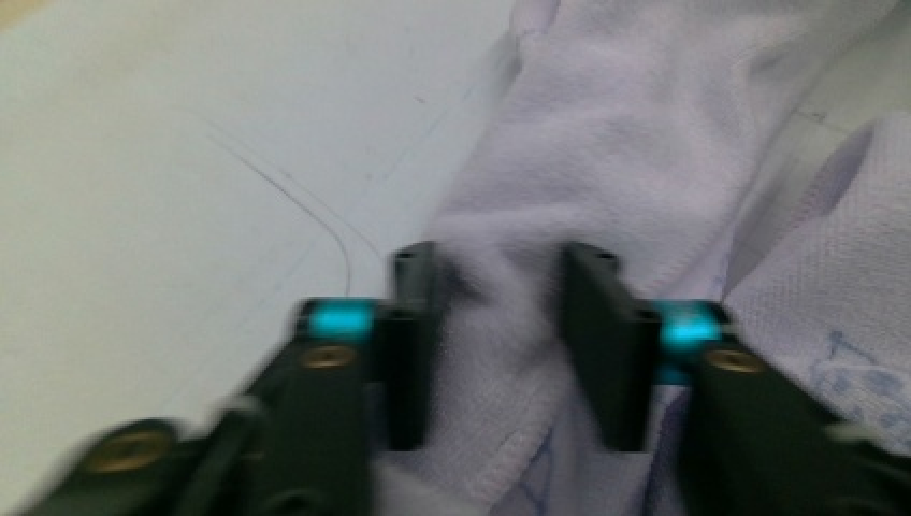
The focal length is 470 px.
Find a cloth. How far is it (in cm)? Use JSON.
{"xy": [658, 87], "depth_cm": 12.2}
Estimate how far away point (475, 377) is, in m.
0.101
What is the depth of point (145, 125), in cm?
18.5
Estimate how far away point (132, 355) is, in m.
0.143
